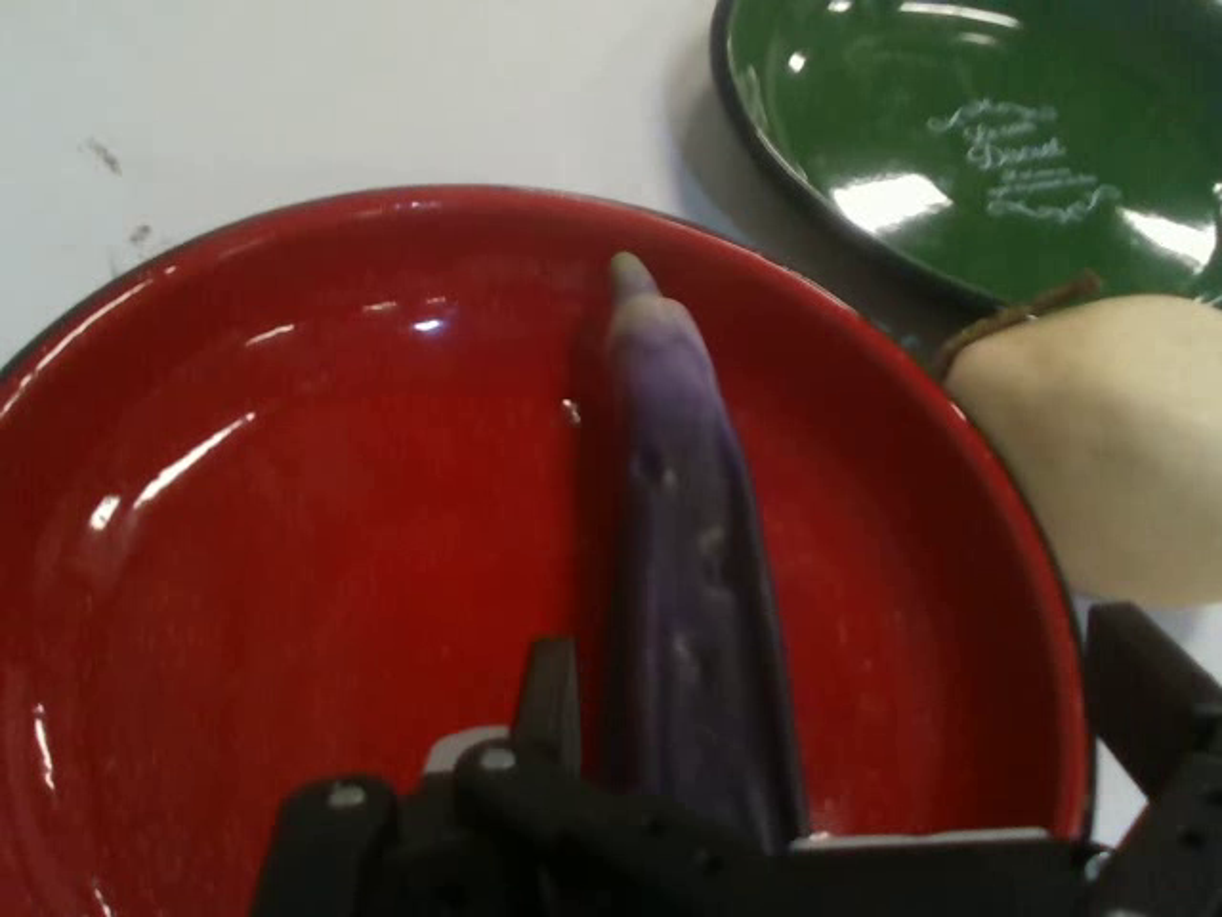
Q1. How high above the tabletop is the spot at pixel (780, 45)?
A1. 1.5 centimeters

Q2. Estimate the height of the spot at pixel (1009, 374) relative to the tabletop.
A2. 4.2 centimeters

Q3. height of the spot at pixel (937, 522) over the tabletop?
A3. 2.1 centimeters

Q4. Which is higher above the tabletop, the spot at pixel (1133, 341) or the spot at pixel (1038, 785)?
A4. the spot at pixel (1133, 341)

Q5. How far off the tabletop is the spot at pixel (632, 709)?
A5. 3.2 centimeters

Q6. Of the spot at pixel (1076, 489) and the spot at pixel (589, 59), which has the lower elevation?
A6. the spot at pixel (589, 59)

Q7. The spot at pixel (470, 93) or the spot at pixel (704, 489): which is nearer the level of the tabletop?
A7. the spot at pixel (470, 93)

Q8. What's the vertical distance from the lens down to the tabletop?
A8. 24.2 centimeters

